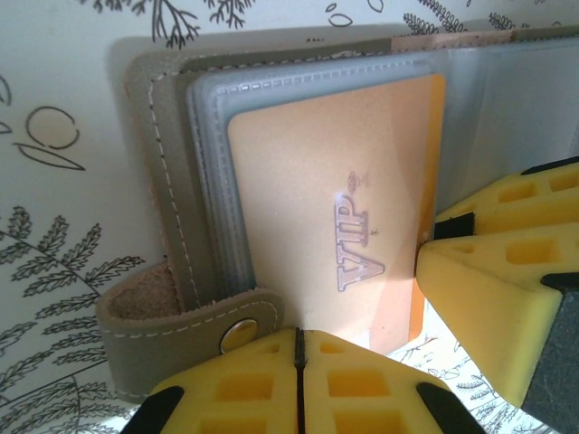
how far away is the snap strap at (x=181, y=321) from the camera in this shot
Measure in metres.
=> Looks like 0.069 m.
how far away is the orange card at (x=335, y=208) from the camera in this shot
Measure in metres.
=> Looks like 0.083 m.
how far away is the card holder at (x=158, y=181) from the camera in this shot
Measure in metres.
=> Looks like 0.067 m.
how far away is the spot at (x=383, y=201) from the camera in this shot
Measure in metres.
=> Looks like 0.089 m.
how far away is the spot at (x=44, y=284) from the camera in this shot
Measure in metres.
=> Looks like 0.068 m.
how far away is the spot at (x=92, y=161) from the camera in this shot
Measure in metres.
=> Looks like 0.064 m.
